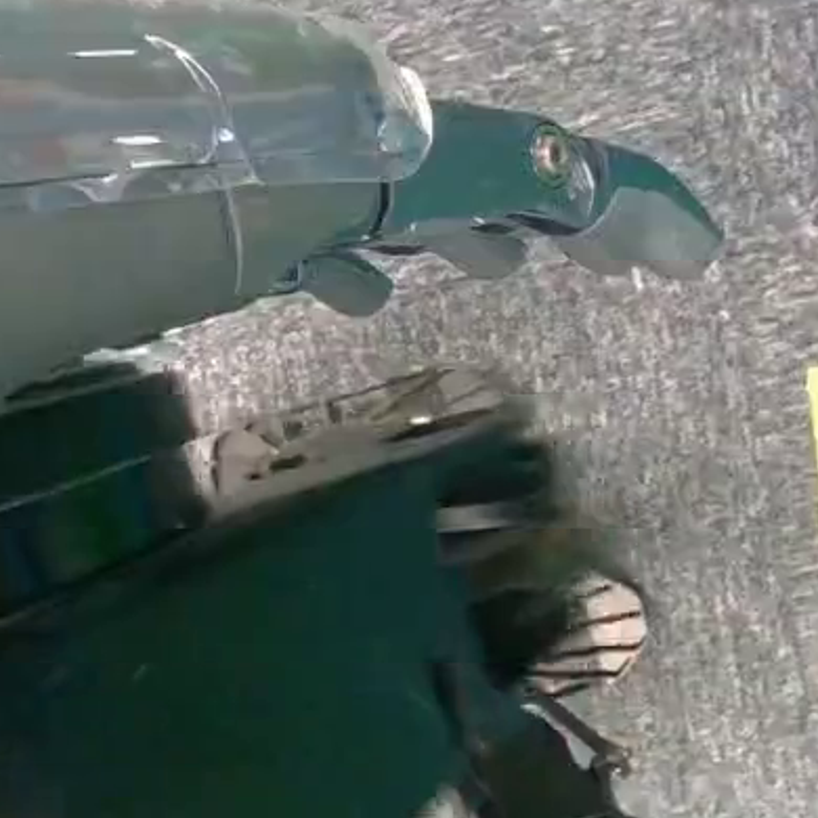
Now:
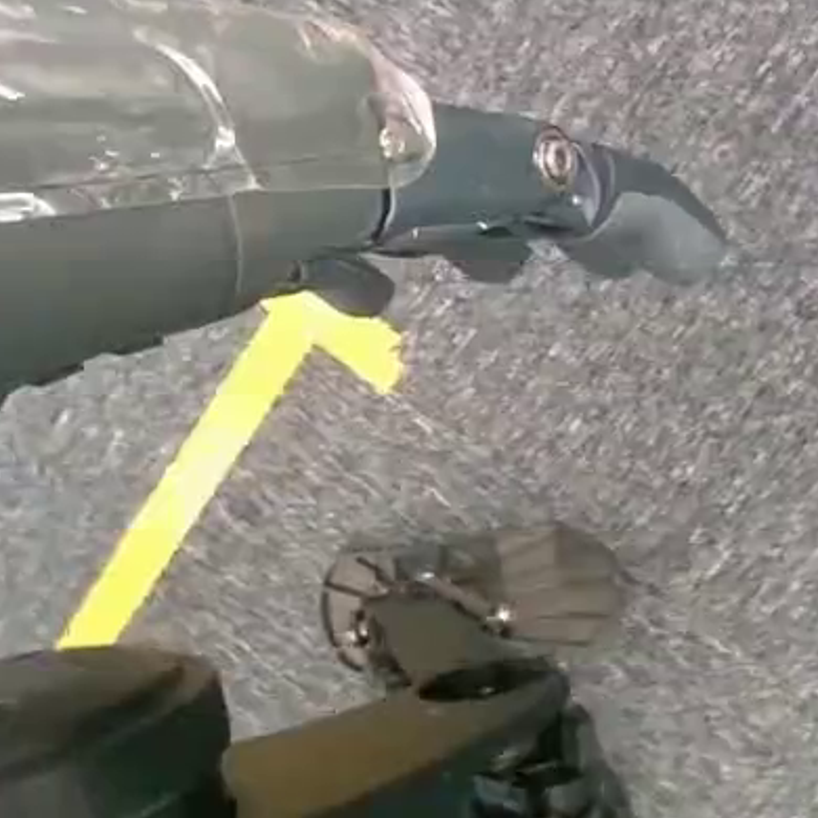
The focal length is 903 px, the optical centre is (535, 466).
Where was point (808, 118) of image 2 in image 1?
out of view
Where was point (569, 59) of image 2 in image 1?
out of view
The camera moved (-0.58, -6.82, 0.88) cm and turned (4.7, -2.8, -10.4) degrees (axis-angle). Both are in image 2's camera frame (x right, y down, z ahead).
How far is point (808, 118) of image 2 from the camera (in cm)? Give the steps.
In image 1: out of view, so can't triangulate
Estimated depth ≈ 51.0 cm
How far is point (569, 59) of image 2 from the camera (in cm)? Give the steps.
In image 1: out of view, so can't triangulate
Estimated depth ≈ 53.6 cm
